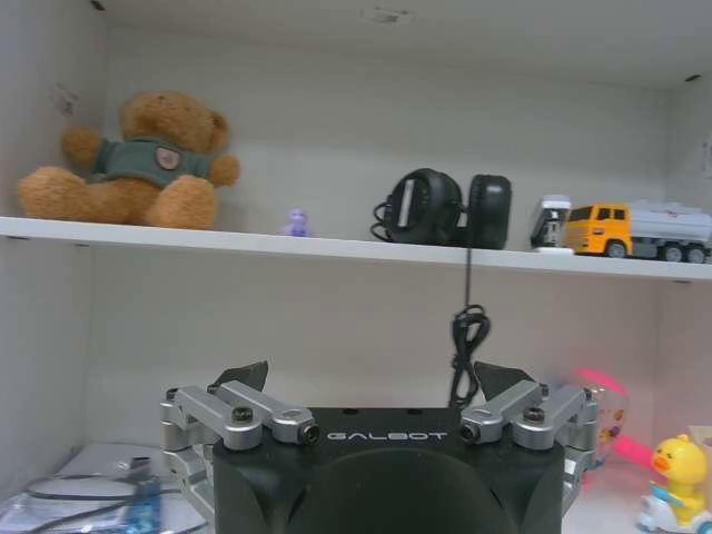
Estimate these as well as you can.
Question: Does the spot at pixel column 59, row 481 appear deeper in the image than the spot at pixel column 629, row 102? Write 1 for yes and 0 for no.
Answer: 0

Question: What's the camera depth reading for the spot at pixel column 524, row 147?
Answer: 29.4 in

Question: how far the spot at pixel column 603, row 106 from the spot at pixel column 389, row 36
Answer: 16.0 in

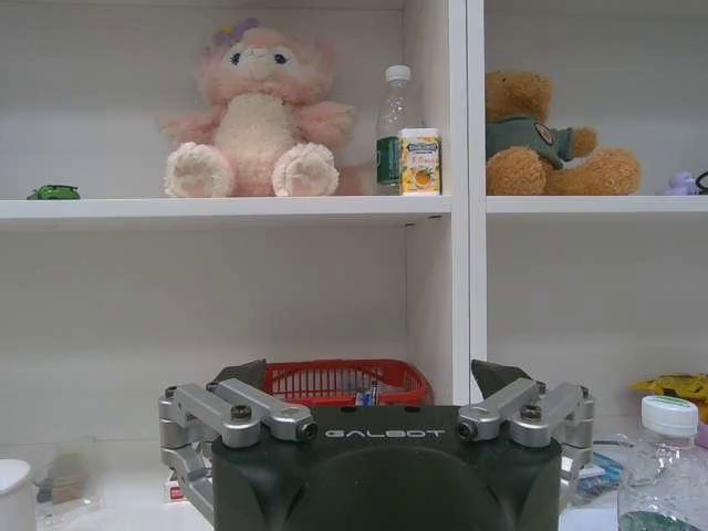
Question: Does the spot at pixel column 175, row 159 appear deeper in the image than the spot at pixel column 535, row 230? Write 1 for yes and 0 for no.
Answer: 0

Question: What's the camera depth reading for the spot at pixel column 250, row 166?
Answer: 20.7 in

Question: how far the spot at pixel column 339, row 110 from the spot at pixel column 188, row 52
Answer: 11.1 in

